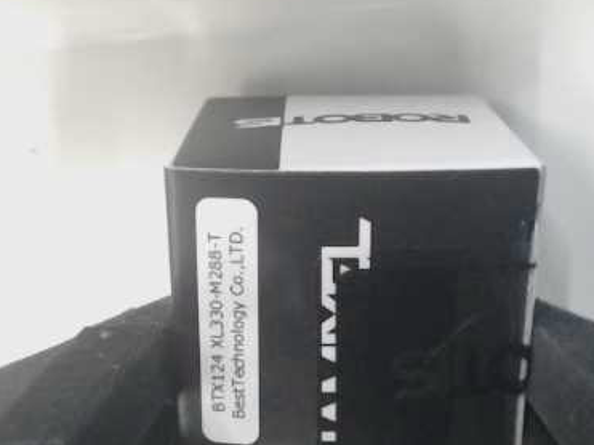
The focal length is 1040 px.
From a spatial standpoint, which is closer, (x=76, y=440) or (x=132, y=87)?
(x=76, y=440)

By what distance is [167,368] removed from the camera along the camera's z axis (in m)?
0.13

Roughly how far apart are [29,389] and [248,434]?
3.9cm

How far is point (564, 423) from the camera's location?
0.11 metres

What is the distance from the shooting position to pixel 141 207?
17.6 cm

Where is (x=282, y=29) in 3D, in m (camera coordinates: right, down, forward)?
(-0.002, -0.030, 0.167)

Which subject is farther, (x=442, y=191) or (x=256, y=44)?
(x=256, y=44)

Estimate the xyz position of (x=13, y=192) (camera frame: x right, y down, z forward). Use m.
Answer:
(-0.047, -0.005, 0.175)

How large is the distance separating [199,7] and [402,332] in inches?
2.58

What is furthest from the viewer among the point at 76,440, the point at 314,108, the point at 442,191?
the point at 314,108

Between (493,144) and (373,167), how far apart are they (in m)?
0.02

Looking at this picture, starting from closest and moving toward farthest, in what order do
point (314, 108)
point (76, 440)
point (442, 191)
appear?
point (76, 440) < point (442, 191) < point (314, 108)

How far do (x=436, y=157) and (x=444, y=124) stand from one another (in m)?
0.02

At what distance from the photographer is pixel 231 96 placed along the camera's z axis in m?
0.17

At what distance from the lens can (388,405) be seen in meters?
0.13

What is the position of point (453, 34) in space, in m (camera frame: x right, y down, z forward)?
(0.025, -0.030, 0.168)

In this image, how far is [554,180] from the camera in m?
0.17

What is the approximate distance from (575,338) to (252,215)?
0.136ft

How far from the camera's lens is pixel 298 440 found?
0.14 metres

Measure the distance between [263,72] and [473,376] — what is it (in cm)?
6.4

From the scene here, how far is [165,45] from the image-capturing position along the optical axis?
16.8 centimetres

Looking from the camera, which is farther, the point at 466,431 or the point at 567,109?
the point at 567,109

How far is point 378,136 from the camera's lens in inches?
5.59
